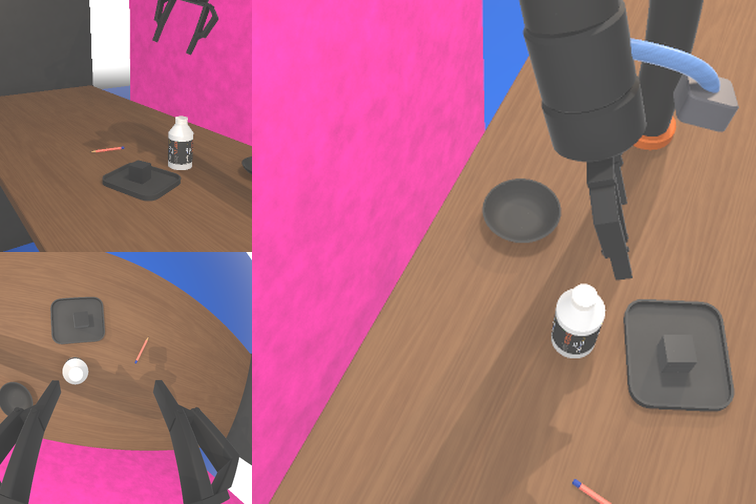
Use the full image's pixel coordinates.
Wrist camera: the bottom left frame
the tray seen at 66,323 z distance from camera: 36.4cm
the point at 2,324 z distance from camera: 29.2cm
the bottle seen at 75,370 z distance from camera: 28.2cm
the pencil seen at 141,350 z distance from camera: 45.7cm
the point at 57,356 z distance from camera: 37.4cm
